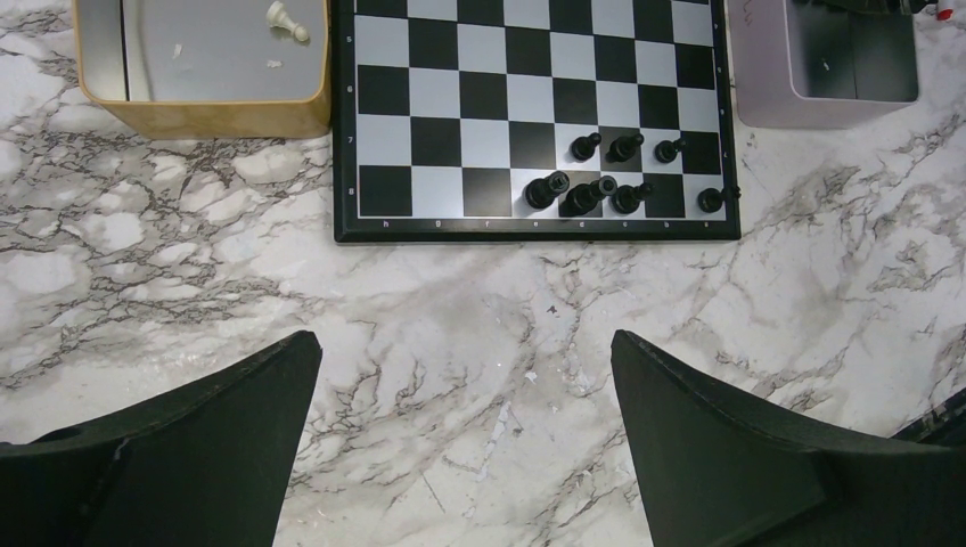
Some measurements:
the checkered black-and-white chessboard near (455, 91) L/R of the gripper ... left
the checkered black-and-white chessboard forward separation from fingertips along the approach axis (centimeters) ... 21.2
